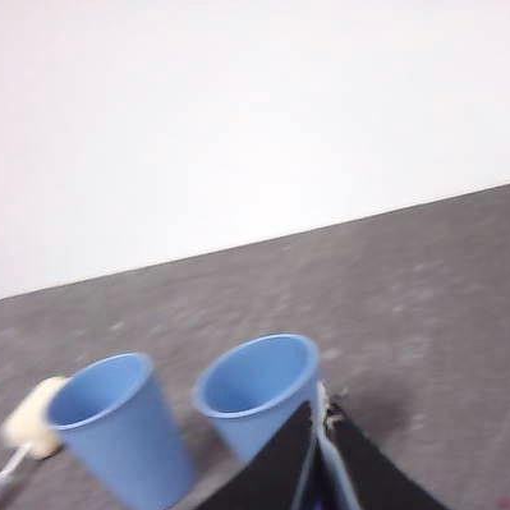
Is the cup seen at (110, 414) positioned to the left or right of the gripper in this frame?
left

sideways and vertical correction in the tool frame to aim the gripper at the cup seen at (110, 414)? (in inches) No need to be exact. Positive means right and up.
(-6, -5)

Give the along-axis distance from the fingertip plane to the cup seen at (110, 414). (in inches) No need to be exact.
9

